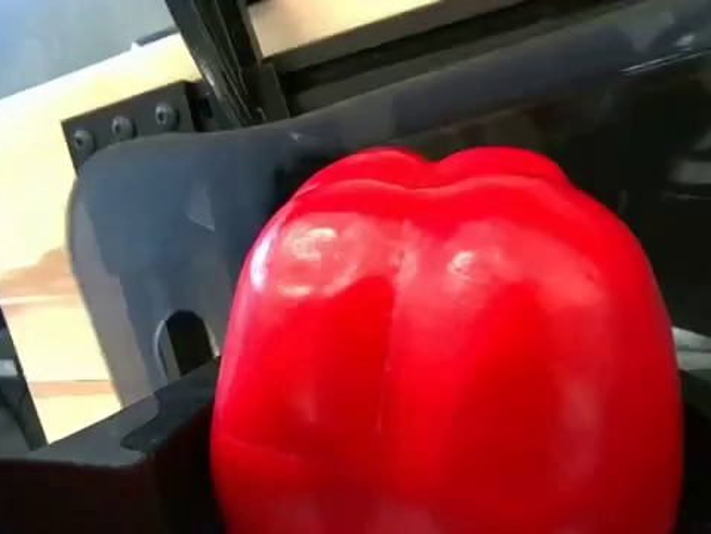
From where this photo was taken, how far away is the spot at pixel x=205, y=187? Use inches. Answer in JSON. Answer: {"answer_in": 5}
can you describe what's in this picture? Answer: a shiny red bell pepper fills much of the view, close to the camera. behind it is a smooth dark grey piece with a rounded slot, along with some black parts and bolts. there's pale wood on the left, lit by bright light.
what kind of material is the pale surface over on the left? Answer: light-coloured wood
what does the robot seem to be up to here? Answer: handling a red bell pepper
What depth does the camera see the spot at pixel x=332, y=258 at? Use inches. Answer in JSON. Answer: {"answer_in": 3}
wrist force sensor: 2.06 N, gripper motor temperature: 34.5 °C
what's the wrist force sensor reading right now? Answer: the wrist force sensor reads 2.06 N.
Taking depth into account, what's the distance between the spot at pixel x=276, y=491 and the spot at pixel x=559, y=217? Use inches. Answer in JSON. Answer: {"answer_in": 2}
